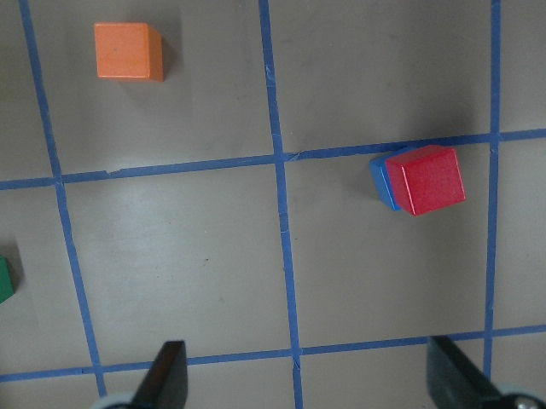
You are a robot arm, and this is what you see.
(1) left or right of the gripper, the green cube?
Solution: left
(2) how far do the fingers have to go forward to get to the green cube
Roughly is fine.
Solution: about 0.29 metres
